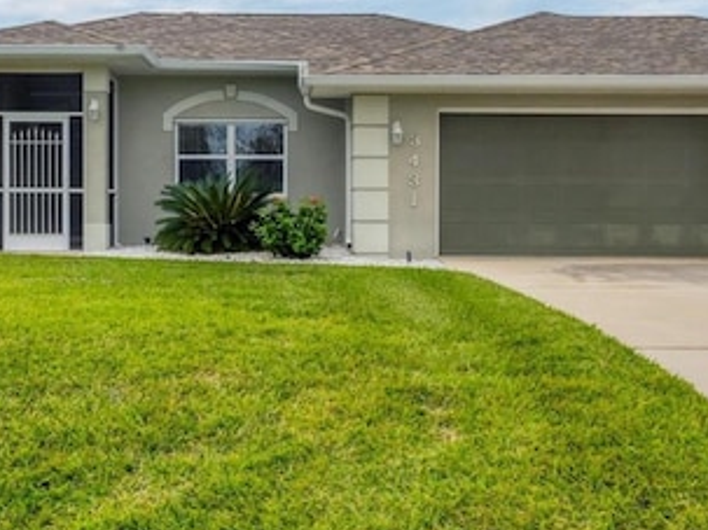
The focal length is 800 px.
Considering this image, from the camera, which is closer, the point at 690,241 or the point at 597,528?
the point at 597,528

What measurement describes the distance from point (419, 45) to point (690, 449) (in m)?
11.5

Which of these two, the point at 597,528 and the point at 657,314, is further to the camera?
the point at 657,314

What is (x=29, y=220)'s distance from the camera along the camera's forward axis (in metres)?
13.1

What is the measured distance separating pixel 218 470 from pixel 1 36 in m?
11.6

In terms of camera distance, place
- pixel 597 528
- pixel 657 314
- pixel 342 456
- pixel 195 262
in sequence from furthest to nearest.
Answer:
pixel 195 262 > pixel 657 314 > pixel 342 456 > pixel 597 528

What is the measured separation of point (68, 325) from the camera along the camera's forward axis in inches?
218

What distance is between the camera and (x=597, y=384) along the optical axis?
182 inches

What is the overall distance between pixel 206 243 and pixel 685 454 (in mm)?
9207

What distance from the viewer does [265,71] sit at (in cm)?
1349

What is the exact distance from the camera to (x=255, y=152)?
13.9 m

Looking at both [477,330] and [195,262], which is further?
[195,262]

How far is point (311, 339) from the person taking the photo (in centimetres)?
549

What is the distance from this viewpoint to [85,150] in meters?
12.6

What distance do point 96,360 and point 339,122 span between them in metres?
9.86

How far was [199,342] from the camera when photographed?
5269mm

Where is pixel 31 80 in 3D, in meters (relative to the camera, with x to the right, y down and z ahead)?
(-5.46, -3.13, 13.00)

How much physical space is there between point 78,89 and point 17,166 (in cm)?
165

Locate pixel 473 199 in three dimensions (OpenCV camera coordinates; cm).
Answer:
(193, -109, 1309)

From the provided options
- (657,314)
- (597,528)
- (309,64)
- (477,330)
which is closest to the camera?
(597,528)

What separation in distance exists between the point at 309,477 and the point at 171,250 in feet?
30.4

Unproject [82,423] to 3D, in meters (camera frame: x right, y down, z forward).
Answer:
(-1.31, 0.76, 3.81)

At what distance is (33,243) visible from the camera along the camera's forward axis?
13.0 m
